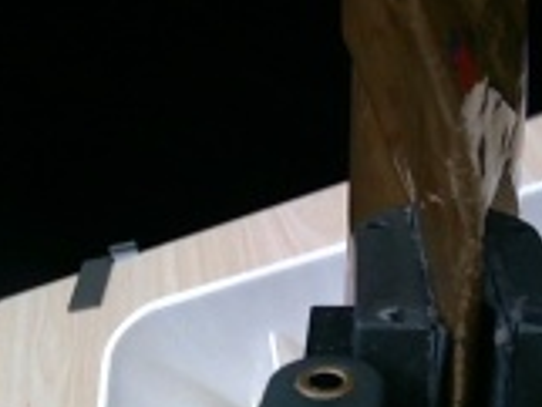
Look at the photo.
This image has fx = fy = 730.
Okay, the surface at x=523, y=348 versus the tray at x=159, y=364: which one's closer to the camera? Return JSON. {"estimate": "surface at x=523, y=348"}
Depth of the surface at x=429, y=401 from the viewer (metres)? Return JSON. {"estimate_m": 0.077}
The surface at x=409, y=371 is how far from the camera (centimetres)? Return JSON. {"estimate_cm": 7.7}
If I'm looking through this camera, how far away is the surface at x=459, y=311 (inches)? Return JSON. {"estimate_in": 3.2}
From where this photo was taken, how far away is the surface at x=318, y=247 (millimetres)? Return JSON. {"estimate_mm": 458}
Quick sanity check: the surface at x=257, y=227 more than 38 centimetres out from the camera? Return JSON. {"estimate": true}
